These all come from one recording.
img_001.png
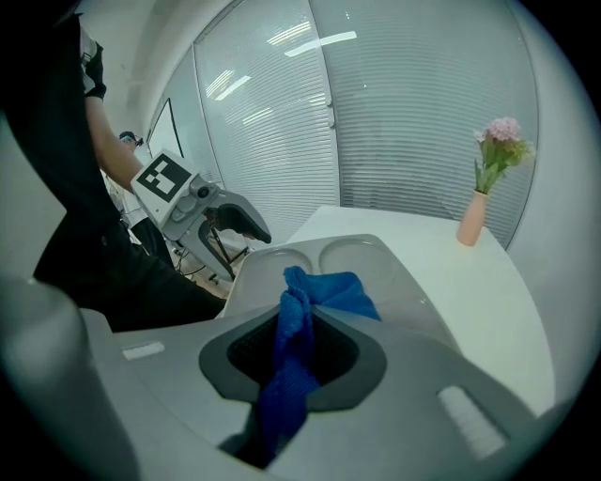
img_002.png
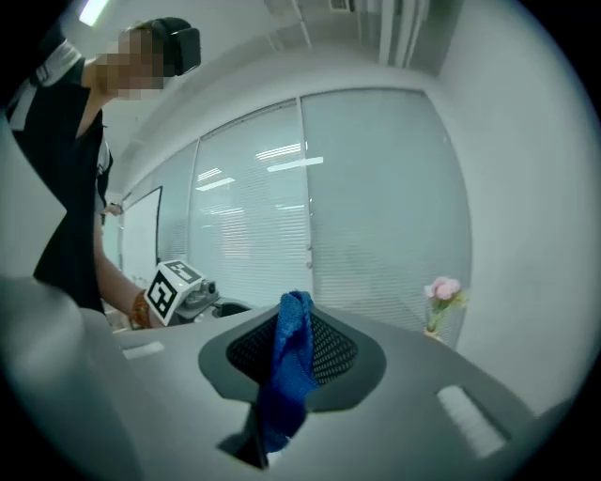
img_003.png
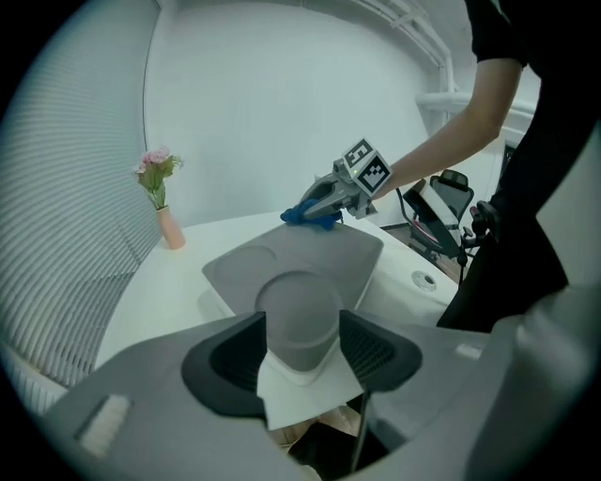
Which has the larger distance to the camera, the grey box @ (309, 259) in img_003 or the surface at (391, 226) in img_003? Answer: My answer is the surface at (391, 226) in img_003.
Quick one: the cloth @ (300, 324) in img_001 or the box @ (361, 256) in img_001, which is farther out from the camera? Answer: The box lies farther out.
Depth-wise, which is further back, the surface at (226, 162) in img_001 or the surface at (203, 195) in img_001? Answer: The surface at (226, 162) in img_001, by depth.
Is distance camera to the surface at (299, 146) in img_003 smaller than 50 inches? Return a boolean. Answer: true
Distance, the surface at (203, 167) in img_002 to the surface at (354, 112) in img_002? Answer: Around 50.4 inches, point to point.
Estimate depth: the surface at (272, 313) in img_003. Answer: It's 5.1 inches away.
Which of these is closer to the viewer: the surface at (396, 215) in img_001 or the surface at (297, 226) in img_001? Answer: Should be the surface at (396, 215) in img_001.
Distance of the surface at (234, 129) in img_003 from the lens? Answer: Estimated at 30.6 inches.
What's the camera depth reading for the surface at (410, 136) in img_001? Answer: That's 17.2 inches.
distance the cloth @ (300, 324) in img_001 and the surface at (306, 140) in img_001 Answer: 31.9 inches
